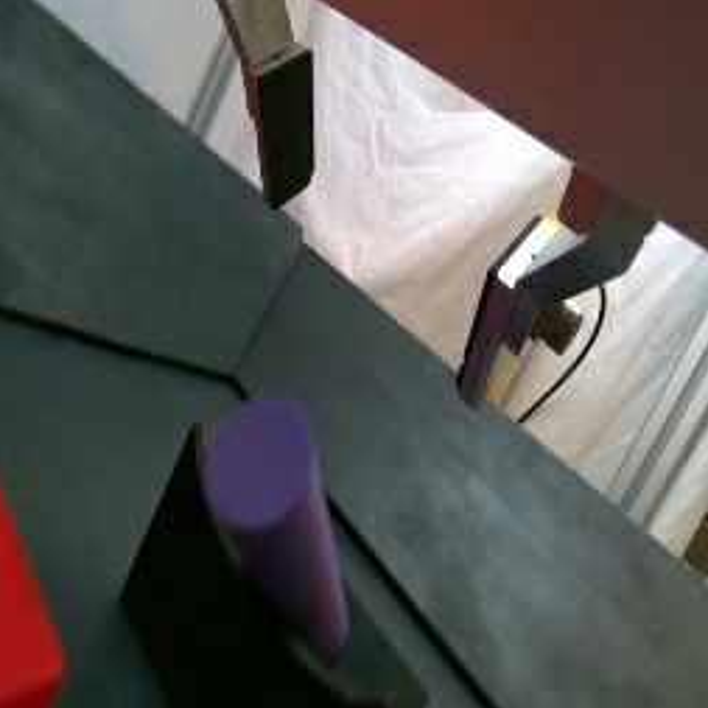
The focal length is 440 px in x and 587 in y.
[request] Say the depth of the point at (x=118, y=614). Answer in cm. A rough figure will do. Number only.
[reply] 20
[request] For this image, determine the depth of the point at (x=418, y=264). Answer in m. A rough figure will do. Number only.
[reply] 0.64
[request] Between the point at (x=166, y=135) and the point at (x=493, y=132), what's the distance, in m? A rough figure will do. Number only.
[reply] 0.45
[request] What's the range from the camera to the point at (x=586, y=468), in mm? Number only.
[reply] 523
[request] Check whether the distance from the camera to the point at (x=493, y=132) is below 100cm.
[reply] yes
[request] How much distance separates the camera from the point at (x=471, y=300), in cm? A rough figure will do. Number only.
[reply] 61
